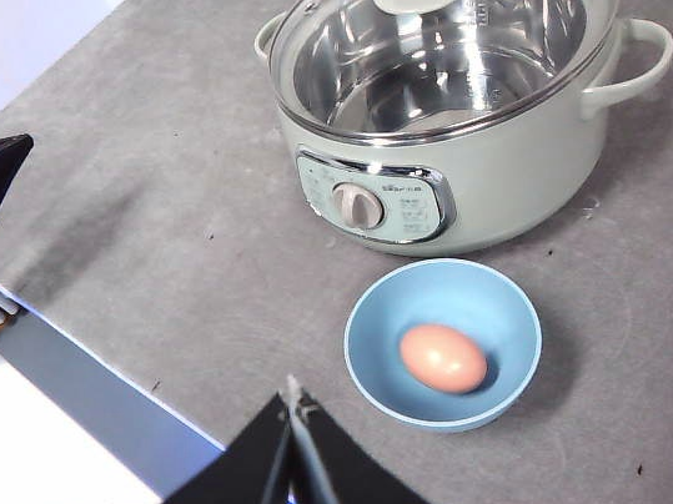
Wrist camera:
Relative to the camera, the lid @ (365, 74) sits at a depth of 501 mm.
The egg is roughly 41 mm across.
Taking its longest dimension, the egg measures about 58 mm.
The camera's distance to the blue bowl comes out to 396 mm.
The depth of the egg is 368 mm.
